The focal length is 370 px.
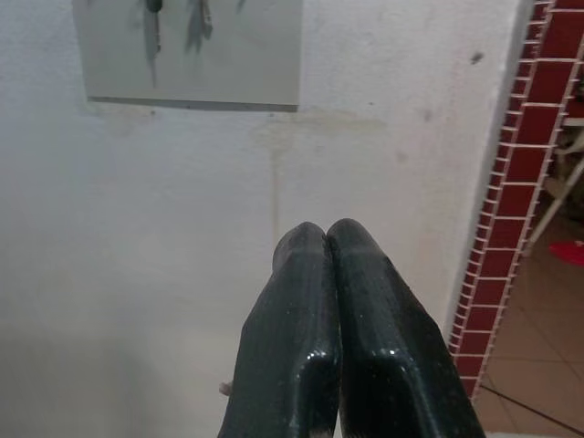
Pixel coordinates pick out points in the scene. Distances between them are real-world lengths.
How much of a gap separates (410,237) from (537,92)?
26.5 cm

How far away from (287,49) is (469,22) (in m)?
0.241

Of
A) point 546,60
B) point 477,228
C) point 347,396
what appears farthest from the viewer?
point 477,228

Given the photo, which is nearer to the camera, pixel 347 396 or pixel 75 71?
pixel 347 396

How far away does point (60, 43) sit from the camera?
1.668ft

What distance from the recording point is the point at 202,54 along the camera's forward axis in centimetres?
50.2

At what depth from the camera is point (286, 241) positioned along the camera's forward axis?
89 millimetres

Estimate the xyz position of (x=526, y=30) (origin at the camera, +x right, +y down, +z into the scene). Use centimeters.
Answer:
(30.0, -23.3, 47.0)

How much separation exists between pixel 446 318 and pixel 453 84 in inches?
15.79

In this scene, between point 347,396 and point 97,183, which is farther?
point 97,183

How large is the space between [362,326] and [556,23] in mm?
565

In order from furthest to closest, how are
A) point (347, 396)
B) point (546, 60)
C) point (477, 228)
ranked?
point (477, 228) > point (546, 60) > point (347, 396)

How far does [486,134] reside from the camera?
0.537 m

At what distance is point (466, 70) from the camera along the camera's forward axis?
1.659ft

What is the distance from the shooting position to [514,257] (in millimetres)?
584

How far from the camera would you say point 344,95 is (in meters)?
0.522

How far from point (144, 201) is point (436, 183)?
46.0 cm

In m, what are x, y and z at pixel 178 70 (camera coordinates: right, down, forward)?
(-0.154, -0.198, 0.512)

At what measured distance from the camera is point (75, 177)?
588 millimetres

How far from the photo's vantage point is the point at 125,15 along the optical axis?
1.591ft

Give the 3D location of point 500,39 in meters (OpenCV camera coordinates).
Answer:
(0.280, -0.232, 0.491)

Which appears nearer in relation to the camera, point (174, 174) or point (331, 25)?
point (331, 25)

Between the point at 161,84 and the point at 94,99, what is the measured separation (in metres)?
0.104
